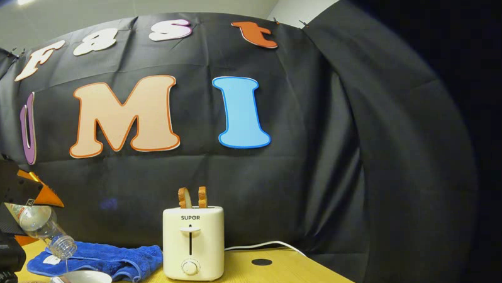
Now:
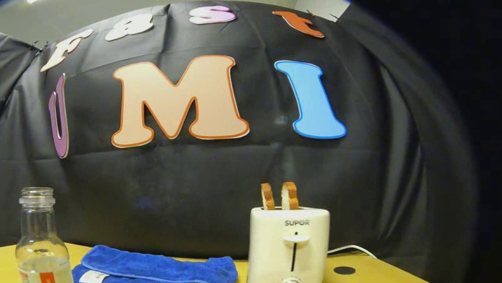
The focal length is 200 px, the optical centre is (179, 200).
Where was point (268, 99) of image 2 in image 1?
[200, 114]
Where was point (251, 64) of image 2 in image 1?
[190, 82]
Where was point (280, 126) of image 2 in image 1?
[208, 138]
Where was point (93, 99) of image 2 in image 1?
[57, 113]
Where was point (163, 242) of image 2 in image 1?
[111, 235]
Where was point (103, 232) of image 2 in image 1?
[64, 227]
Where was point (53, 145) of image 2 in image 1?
[23, 153]
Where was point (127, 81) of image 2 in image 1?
[84, 100]
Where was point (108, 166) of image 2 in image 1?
[67, 173]
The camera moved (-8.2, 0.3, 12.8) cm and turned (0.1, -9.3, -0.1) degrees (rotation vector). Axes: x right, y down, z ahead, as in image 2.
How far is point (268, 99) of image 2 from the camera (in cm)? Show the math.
Match in image 1: (200, 114)
Lens distortion: too large to triangulate
Estimated depth ≈ 44.2 cm
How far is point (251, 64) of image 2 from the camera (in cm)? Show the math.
Match in image 1: (190, 82)
Lens distortion: too large to triangulate
Estimated depth ≈ 43.9 cm
